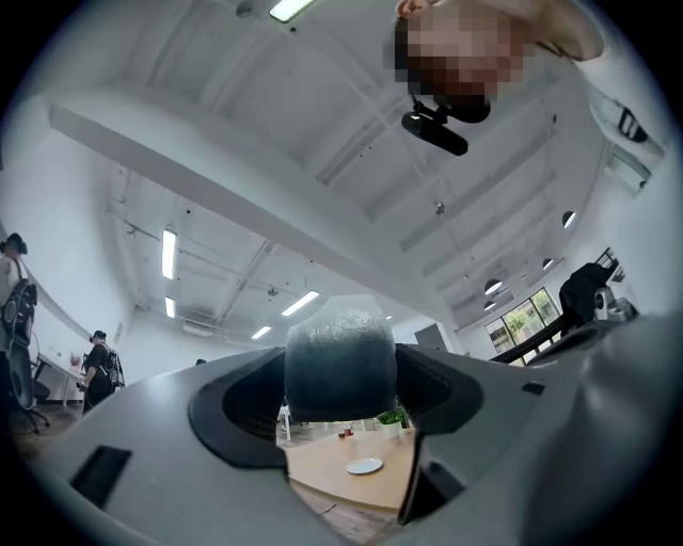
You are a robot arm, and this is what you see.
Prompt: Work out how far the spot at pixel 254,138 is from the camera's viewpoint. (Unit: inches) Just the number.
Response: 55

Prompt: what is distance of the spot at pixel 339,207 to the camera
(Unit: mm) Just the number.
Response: 2147

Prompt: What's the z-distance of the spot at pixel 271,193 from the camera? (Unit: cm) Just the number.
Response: 116

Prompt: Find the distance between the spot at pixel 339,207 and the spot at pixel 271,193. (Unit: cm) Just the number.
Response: 115

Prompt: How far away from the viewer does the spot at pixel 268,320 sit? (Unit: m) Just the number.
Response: 5.46

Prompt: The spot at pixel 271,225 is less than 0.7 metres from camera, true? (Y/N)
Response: N.

